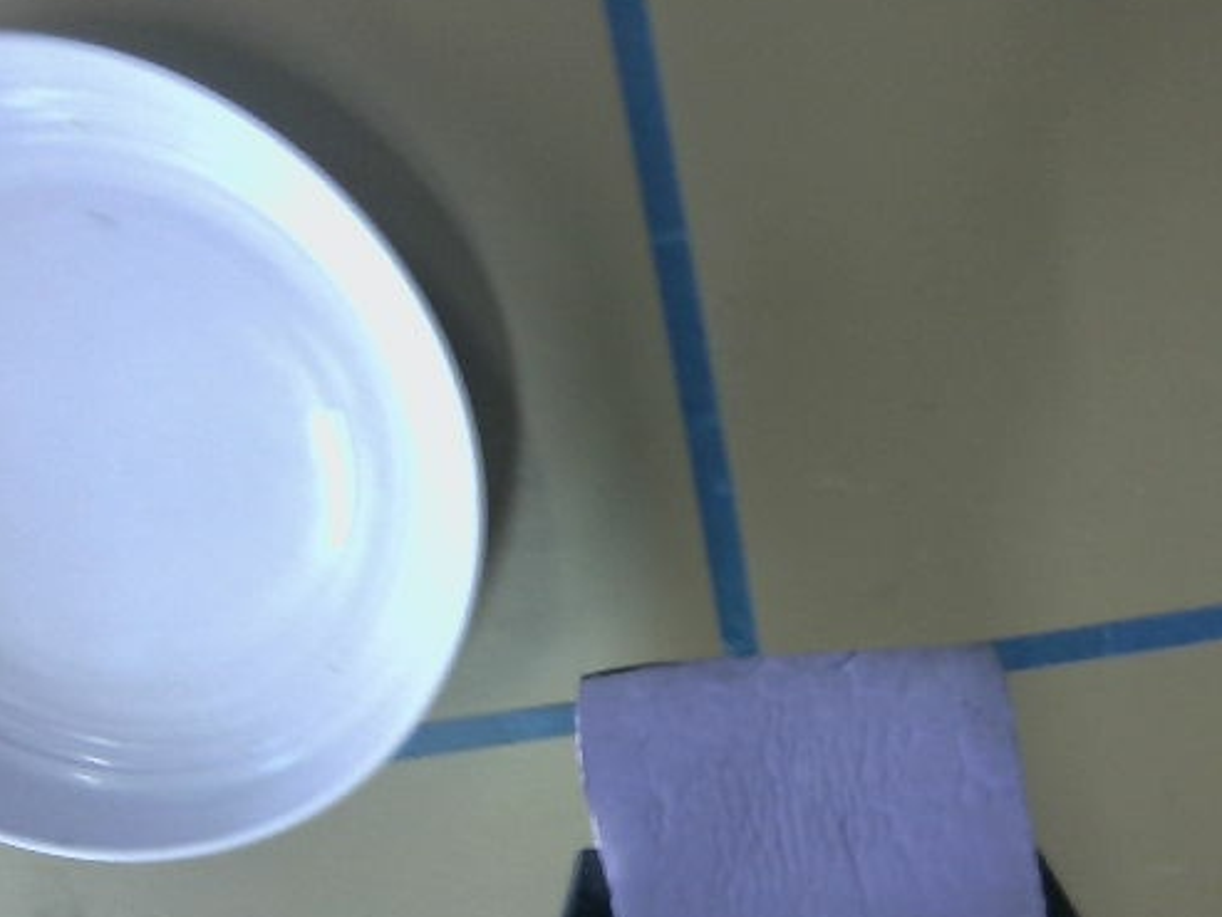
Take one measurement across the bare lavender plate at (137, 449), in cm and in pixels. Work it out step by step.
Actual size ≈ 19.2 cm
Edge pixels: (200, 87), (200, 856)
Size in pixels = 856 - 87 = 769 px
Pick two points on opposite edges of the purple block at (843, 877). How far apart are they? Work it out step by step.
Actual size ≈ 5.0 cm
Edge pixels: (609, 891), (1037, 866)
Size in pixels = √((1037 - 609)² + (891 - 866)²) = 429 px
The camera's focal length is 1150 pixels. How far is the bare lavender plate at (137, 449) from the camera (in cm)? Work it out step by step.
Distance from the camera = focal length × actual size / size in pixels = 1150 × 19.2 / 769 = 28.7 cm
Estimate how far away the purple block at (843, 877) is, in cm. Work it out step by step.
Distance from the camera = focal length × actual size / size in pixels = 1150 × 5.0 / 429 = 13.4 cm
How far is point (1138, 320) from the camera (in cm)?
28.8
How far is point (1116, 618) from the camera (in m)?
0.309
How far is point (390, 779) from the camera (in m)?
0.321
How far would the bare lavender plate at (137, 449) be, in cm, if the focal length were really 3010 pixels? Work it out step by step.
Distance from the camera = focal length × actual size / size in pixels = 3010 × 19.2 / 769 = 75.2 cm
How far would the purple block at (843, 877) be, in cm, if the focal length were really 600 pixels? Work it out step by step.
Distance from the camera = focal length × actual size / size in pixels = 600 × 5.0 / 429 = 7.0 cm
